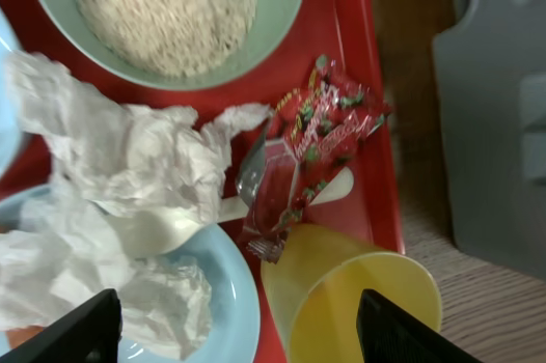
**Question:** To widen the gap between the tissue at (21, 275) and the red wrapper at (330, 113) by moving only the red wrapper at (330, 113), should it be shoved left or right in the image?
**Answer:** right

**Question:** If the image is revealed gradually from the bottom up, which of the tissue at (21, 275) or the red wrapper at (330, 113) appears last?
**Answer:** the red wrapper

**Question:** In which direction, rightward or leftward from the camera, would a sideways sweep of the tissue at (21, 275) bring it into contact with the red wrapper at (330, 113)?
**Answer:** rightward

